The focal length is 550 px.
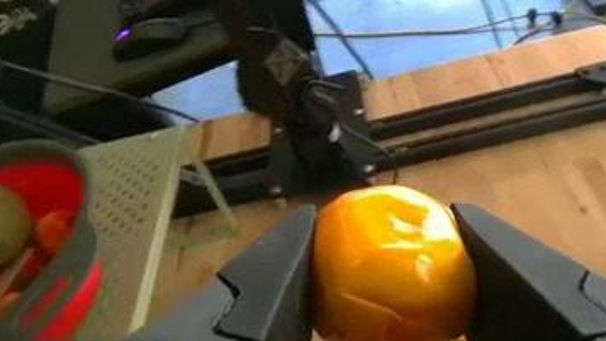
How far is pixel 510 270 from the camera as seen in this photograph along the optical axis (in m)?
0.076

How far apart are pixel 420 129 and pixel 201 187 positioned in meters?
0.272

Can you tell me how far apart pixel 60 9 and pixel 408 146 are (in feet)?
2.792

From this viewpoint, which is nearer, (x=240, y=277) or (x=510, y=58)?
(x=240, y=277)

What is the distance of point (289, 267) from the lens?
0.077m

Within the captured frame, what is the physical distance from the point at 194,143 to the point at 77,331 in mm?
418

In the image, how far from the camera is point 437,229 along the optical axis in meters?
0.089

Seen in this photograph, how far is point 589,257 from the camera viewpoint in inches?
19.10

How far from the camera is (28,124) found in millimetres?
591

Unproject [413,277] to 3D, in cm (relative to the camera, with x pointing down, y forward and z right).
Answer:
(1.6, 8.4, 1.7)

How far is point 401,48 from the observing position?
2.379 m

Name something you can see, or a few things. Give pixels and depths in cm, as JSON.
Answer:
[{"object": "orange fruit", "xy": [394, 268], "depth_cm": 8.4}]

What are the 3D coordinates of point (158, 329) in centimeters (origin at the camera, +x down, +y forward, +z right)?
(1.7, 6.3, -1.6)

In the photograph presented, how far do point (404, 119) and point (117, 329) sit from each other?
1.381 ft

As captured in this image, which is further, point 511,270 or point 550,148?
point 550,148

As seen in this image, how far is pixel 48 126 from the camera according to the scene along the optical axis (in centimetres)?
60.4

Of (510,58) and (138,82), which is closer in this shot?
(510,58)

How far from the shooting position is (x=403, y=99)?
2.361 ft
